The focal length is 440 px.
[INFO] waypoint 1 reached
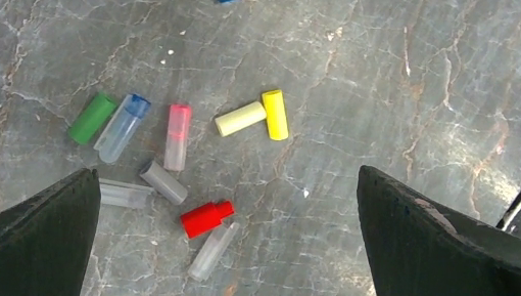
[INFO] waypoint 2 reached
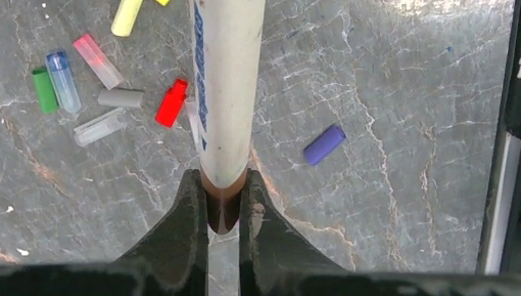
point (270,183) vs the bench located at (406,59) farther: point (270,183)
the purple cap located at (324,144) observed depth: 30.5 cm
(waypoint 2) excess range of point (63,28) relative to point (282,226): 18.9 cm
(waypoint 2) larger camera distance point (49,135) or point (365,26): point (49,135)
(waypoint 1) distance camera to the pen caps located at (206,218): 28.1 cm
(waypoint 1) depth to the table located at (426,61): 31.3 cm
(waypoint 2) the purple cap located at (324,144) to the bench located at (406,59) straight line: 7.6 cm
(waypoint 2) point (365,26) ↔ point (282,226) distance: 20.5 cm
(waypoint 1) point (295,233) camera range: 31.5 cm
